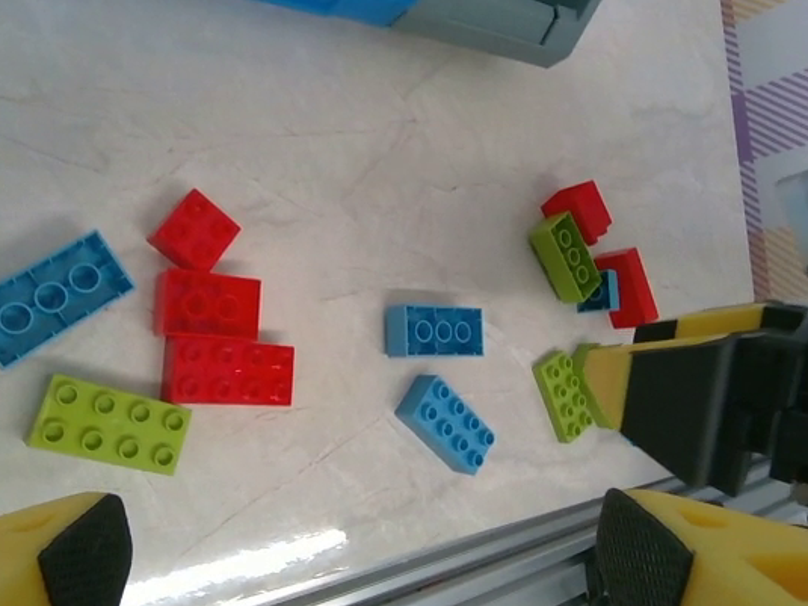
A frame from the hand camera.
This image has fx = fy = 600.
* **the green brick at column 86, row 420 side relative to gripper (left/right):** Left.
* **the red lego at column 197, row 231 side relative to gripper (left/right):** Left.
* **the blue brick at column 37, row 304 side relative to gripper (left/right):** Left.
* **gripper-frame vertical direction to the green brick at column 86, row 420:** Down.
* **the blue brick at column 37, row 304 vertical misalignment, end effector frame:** Down by 3.8 cm.
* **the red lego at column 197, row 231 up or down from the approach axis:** Down.
